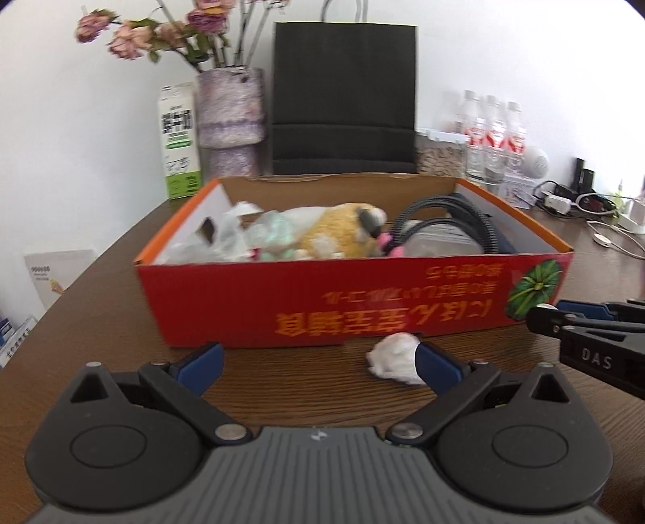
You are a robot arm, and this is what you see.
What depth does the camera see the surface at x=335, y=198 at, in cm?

38.6 cm

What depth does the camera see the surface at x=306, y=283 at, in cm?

17.5 cm

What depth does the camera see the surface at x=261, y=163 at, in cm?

56.2 cm

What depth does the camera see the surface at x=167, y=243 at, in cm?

20.3 cm

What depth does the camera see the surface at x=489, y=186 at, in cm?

49.3 cm

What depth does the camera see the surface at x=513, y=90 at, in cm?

52.1 cm

